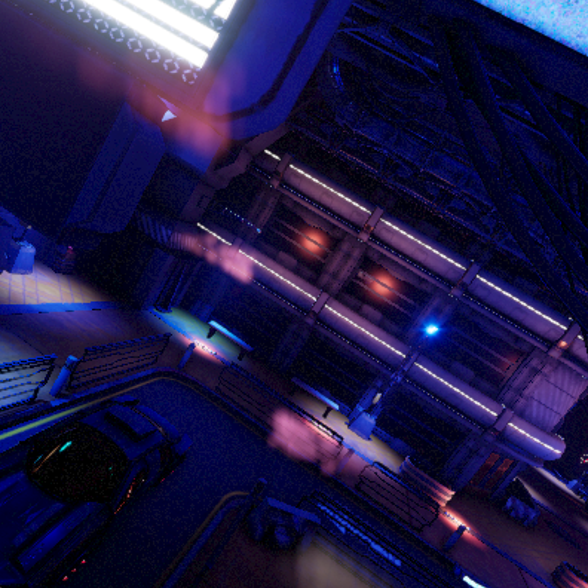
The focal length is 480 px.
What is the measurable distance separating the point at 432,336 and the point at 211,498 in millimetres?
14977

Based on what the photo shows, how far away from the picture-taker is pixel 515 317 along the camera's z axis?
2171cm

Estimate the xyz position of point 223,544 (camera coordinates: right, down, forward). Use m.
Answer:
(-1.19, 4.20, 7.53)

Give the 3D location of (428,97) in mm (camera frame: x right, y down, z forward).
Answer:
(3746, -5493, 14367)

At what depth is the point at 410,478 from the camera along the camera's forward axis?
64.5 ft

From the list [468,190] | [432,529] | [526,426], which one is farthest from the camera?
[526,426]

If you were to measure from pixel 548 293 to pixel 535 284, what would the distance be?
2.29 feet

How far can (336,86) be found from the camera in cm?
1609

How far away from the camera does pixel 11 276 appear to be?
15842mm

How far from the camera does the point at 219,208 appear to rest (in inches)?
996

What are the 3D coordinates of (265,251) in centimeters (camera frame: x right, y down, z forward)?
(-156, -207, 2463)

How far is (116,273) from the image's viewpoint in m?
20.8

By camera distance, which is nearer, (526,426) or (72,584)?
(72,584)

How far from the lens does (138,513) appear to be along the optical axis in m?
9.18

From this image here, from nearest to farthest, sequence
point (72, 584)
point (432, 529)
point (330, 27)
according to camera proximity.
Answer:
point (330, 27), point (72, 584), point (432, 529)

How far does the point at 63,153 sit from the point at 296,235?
2268 centimetres

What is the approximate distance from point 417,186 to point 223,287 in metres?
10.6

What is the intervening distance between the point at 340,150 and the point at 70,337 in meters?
13.2

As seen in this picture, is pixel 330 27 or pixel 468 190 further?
pixel 468 190

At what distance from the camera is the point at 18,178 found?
2.06m

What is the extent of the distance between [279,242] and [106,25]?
2270 centimetres

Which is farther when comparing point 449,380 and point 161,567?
point 449,380

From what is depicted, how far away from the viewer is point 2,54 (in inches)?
81.7
